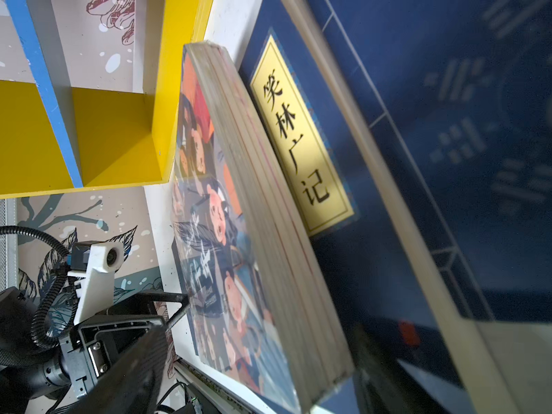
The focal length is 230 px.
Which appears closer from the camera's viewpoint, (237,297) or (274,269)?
(274,269)

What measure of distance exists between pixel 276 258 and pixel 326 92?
68 millimetres

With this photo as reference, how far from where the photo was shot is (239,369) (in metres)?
0.130

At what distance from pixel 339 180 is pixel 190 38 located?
22.4 cm

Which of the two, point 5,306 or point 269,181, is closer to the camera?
point 269,181

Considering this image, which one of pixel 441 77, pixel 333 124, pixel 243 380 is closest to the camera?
pixel 441 77

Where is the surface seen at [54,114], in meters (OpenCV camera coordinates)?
(-0.237, -0.092, 0.229)

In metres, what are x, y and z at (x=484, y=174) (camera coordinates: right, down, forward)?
(0.057, -0.009, 0.069)

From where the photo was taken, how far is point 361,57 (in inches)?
3.61

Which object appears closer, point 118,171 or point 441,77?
point 441,77

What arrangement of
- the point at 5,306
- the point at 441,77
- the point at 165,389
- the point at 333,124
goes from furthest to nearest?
the point at 165,389 → the point at 5,306 → the point at 333,124 → the point at 441,77

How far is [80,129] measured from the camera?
378mm

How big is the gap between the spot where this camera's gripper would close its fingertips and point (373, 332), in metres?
0.047

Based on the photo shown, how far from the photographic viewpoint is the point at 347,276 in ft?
0.342

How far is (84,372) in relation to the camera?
0.215 metres

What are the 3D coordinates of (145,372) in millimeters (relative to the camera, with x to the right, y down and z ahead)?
(-43, 51, 74)

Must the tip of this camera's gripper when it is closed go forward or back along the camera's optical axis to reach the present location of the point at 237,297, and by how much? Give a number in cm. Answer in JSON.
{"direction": "forward", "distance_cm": 2.1}

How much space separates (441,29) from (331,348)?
4.05 inches

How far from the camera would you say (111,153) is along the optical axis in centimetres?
39.2

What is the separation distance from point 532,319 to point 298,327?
0.064 meters

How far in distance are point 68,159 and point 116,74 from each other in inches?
18.31

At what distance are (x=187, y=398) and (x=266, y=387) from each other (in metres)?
0.519

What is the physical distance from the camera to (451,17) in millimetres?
69

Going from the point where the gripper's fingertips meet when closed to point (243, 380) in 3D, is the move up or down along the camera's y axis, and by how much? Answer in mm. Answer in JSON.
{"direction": "down", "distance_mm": 38}

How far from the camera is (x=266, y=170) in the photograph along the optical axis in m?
0.108

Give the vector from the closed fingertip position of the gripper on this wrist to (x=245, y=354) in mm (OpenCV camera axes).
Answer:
(-7, 20, 23)

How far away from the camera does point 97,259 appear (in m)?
0.256
